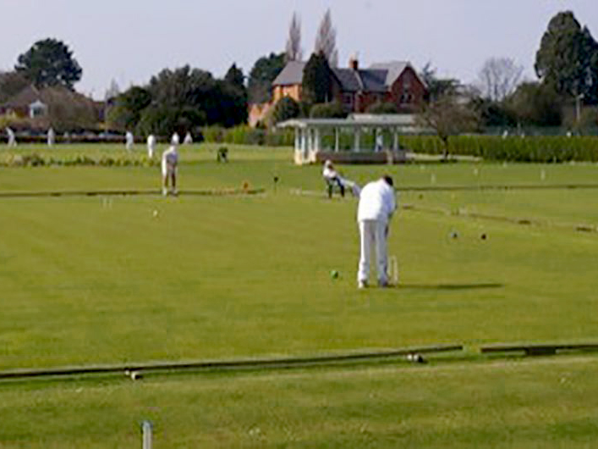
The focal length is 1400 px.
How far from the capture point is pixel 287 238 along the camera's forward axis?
2964 cm

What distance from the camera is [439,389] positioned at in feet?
40.3

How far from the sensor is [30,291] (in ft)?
66.0

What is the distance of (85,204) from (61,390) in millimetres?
30099

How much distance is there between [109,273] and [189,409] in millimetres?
11330

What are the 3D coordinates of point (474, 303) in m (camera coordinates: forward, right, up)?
(19.12, 2.41, -1.08)

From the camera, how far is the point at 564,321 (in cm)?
1738

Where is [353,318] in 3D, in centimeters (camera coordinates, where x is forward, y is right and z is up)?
(1764, 68, -118)

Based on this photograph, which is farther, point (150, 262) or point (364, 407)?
point (150, 262)

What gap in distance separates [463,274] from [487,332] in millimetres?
6235

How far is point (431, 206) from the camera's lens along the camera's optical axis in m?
42.1

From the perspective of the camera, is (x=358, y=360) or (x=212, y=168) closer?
(x=358, y=360)

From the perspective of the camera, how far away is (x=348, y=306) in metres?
18.8

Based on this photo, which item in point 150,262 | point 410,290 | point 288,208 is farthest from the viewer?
point 288,208

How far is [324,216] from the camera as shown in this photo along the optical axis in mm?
36999

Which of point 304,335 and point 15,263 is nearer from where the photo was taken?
point 304,335

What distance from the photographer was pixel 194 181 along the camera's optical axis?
5935cm

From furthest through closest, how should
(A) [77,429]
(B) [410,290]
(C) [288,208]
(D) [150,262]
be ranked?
1. (C) [288,208]
2. (D) [150,262]
3. (B) [410,290]
4. (A) [77,429]

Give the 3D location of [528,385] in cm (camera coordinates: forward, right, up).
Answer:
(1239, 203, -143)

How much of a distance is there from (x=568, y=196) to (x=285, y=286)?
98.1ft

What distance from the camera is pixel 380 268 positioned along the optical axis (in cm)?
2072

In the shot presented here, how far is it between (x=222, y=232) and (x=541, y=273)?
32.8 feet

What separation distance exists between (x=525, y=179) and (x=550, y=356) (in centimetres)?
4997
